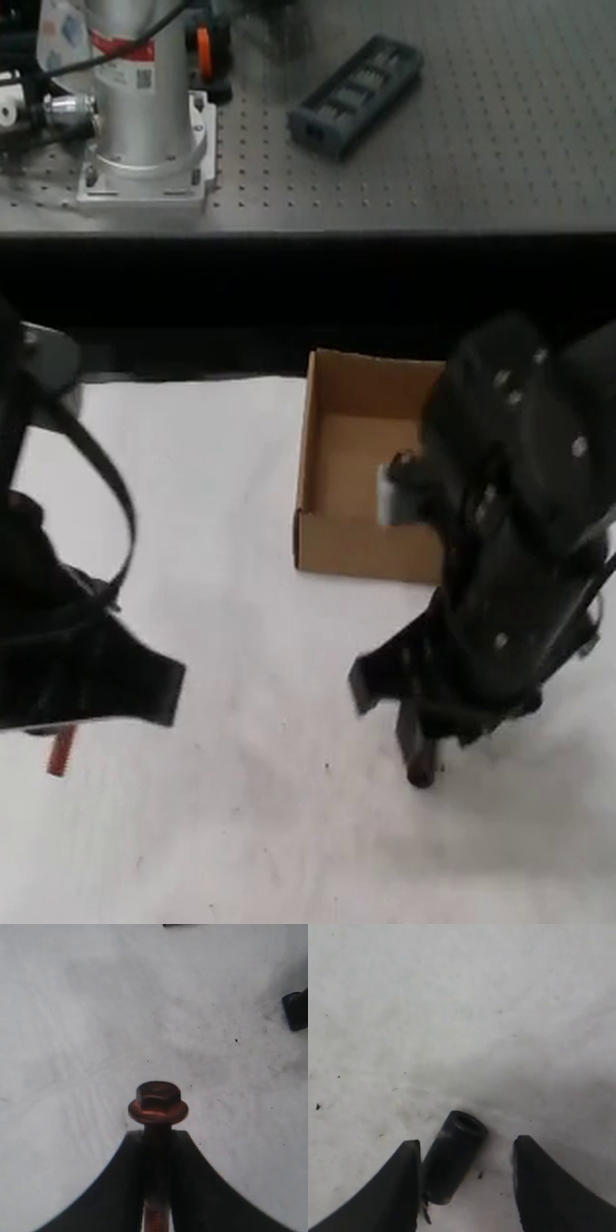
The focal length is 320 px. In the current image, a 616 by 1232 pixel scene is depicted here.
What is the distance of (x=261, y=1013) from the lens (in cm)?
31.5

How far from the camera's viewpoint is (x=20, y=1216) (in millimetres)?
262

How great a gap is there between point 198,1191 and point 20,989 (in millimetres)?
286

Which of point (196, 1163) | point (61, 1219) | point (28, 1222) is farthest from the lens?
point (28, 1222)

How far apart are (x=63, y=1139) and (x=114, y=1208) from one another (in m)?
0.218

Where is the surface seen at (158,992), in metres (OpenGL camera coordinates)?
(0.004, 0.084, -0.309)

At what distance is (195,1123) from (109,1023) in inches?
4.81

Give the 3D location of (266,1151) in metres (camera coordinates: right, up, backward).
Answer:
(0.101, -0.066, -0.289)

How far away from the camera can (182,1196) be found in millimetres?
82

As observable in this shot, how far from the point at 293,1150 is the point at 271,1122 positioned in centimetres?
3.1

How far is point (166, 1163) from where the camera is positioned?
10.6 centimetres

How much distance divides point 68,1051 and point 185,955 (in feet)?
0.501

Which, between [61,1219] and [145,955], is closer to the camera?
[61,1219]

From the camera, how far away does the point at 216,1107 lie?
0.293 m

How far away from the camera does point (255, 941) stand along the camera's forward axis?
330 millimetres

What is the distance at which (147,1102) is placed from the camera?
10.3cm

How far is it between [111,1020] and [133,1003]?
2.7 cm

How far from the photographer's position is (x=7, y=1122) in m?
0.275

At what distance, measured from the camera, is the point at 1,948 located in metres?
0.311

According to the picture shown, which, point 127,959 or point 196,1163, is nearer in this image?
point 196,1163

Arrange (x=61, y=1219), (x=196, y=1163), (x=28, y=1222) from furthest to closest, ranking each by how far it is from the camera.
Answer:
1. (x=28, y=1222)
2. (x=196, y=1163)
3. (x=61, y=1219)

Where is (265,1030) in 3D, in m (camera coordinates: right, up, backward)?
(0.110, 0.047, -0.312)
